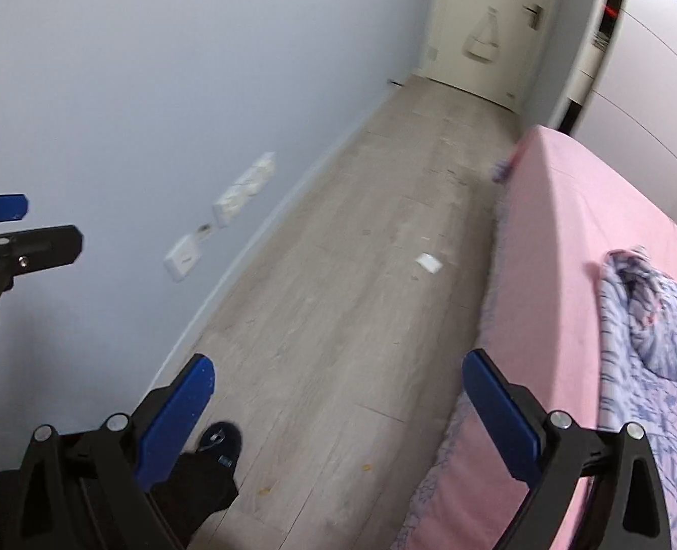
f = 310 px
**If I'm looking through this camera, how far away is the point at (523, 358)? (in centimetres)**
It's roughly 53 cm from the lens.

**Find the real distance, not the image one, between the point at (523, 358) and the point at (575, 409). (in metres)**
It's about 0.19 m.

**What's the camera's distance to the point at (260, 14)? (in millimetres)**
Depth: 486 mm.

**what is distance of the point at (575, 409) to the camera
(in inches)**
Maybe 13 in.

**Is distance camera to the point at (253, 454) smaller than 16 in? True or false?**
false

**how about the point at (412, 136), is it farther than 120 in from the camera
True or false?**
false

